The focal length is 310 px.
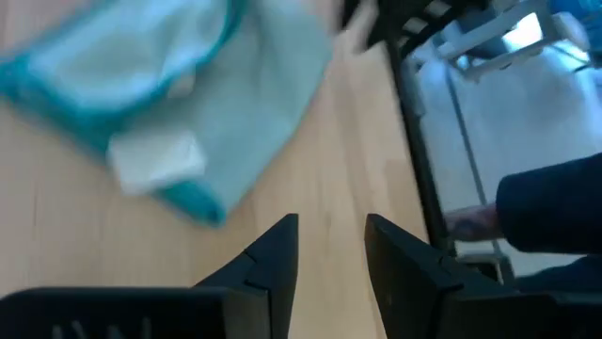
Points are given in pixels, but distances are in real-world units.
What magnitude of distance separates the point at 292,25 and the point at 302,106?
86 mm

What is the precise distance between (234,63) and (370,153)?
0.151 meters

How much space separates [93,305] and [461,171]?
1915mm

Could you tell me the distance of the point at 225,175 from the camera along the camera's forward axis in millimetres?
218

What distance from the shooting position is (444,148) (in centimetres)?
169.4

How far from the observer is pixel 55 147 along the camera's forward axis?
0.170m

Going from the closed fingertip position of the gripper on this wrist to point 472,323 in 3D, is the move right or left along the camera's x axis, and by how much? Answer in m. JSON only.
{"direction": "right", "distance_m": 0.017}

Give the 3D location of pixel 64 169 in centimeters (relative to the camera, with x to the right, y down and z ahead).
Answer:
(-13.5, -0.2, 17.0)

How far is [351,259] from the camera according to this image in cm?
25.6

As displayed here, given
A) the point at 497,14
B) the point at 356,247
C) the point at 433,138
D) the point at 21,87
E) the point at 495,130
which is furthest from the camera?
the point at 495,130

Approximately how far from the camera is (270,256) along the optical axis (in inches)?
2.74

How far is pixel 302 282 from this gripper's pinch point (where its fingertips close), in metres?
0.134

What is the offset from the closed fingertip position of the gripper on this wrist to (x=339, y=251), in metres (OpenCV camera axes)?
(0.019, 0.047, 0.142)

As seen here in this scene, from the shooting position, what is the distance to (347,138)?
0.291m

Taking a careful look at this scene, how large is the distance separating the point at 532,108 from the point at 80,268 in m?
3.167

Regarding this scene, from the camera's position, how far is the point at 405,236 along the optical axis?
0.083 m

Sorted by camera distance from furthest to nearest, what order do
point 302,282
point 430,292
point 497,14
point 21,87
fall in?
point 497,14 → point 302,282 → point 21,87 → point 430,292

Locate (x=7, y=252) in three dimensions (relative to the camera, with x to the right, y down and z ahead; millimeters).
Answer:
(-146, 40, 149)

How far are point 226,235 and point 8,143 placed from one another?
5.04 inches

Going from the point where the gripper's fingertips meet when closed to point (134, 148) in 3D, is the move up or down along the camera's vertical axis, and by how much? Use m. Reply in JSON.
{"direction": "up", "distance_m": 0.034}

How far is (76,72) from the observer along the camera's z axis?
0.601ft

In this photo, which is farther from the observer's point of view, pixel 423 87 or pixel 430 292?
pixel 423 87

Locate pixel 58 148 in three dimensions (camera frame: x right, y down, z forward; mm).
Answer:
(-139, -14, 171)

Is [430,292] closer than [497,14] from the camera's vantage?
Yes

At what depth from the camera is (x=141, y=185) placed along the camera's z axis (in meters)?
0.187

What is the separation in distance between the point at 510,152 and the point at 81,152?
246.9 cm
